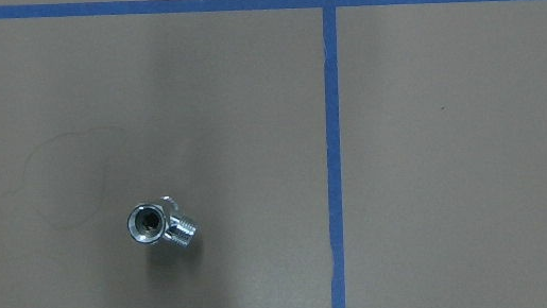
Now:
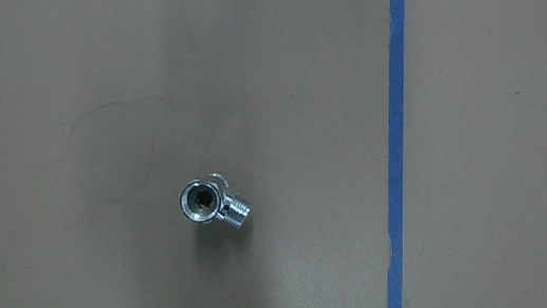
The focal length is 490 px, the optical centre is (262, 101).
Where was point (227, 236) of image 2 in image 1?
[179, 256]
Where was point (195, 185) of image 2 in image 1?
[141, 208]
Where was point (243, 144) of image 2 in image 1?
[192, 167]
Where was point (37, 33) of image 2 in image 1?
out of view
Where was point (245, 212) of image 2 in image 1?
[192, 232]
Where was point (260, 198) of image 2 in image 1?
[209, 217]
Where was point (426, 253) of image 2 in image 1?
[366, 262]
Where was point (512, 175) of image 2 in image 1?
[442, 185]
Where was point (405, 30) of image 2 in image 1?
[338, 55]
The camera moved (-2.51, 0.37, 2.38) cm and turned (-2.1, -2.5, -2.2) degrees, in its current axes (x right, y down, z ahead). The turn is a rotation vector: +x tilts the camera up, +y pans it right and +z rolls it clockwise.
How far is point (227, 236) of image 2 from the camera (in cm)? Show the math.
In image 1: (179, 256)
Lens distortion: small
Without the rotation = (179, 256) rotated by (2.1, 2.5, 2.2) degrees = (196, 233)
Parallax in x = 196 - 227 = -31 px
Pixels from centre = 196 - 262 = -66 px
Depth = (focal length × move right - pixels from centre × move ahead) / parallax = (490 × (-2.51) - (-66) × 2.38) / (-31) = (-1229.9 - (-157.08)) / (-31) = -1072.82 / (-31) = 34.6 cm
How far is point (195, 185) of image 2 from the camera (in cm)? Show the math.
In image 1: (141, 208)
Lens distortion: small
Without the rotation = (141, 208) rotated by (2.1, 2.5, 2.2) degrees = (161, 184)
Parallax in x = 161 - 195 = -34 px
Pixels from centre = 161 - 262 = -101 px
Depth = (focal length × move right - pixels from centre × move ahead) / parallax = (490 × (-2.51) - (-101) × 2.38) / (-34) = (-1229.9 - (-240.38)) / (-34) = -989.52 / (-34) = 29.1 cm
